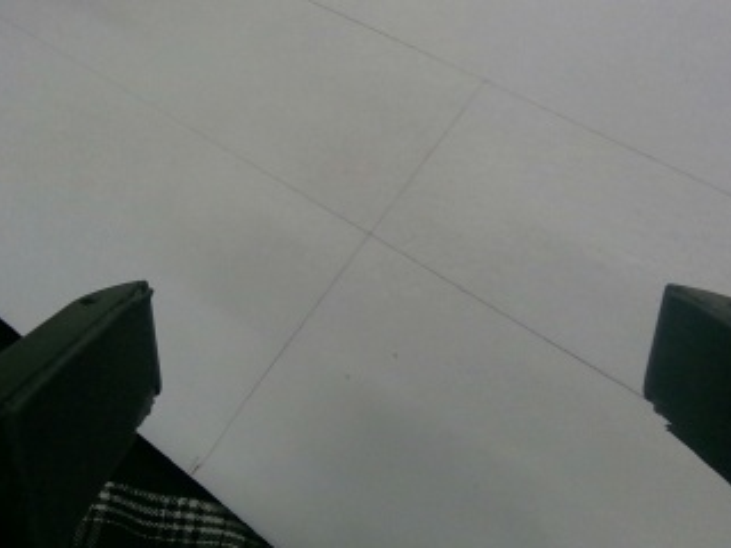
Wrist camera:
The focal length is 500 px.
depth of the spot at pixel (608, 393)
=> 174 millimetres
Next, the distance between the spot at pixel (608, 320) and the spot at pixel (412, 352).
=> 73 millimetres
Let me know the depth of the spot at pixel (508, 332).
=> 183 millimetres
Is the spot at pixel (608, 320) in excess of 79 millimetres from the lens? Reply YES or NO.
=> YES
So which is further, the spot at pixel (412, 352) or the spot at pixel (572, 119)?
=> The spot at pixel (572, 119)
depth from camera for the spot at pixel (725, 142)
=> 207 millimetres
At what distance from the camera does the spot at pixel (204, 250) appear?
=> 199 millimetres
